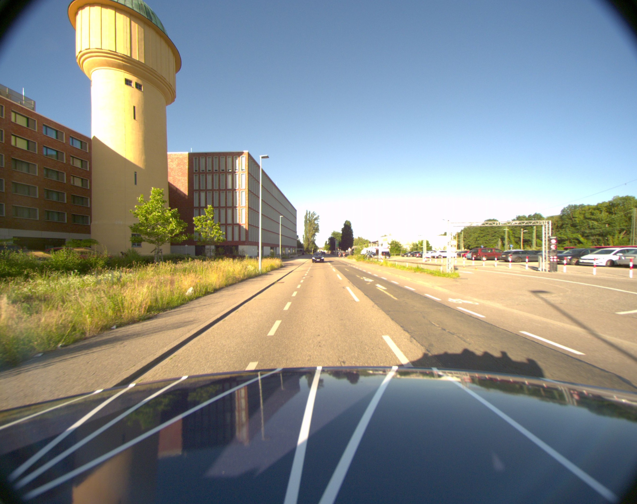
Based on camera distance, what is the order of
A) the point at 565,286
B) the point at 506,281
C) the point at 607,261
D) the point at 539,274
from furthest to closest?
the point at 607,261 → the point at 539,274 → the point at 506,281 → the point at 565,286

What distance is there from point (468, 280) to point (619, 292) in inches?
213

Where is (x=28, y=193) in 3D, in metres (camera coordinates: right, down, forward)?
(-45.27, -9.50, 34.79)

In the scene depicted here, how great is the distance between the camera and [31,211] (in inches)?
1191

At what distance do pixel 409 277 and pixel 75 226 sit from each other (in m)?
49.2

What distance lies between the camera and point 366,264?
1228 inches

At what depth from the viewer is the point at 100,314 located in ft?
15.4

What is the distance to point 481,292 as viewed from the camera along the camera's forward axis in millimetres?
9806

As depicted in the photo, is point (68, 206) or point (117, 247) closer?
point (117, 247)

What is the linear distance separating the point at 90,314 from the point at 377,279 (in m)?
12.7

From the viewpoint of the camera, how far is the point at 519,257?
2635 centimetres

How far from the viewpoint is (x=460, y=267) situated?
2250 centimetres

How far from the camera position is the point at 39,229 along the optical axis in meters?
30.9

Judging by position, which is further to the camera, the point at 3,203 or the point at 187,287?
the point at 3,203

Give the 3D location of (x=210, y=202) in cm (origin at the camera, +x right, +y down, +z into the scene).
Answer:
(-2151, -1030, 4420)

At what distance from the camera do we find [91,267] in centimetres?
1264

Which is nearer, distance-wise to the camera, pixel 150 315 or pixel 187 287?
pixel 150 315

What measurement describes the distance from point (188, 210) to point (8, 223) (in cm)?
2138

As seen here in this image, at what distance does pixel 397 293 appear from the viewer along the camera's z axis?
9.27 meters

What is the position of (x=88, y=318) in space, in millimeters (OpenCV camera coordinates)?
(-4881, 1343, 4715)

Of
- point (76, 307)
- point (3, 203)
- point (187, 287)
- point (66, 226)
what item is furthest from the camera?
point (66, 226)

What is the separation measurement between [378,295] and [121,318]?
308 inches

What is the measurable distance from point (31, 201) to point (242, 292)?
1641 inches
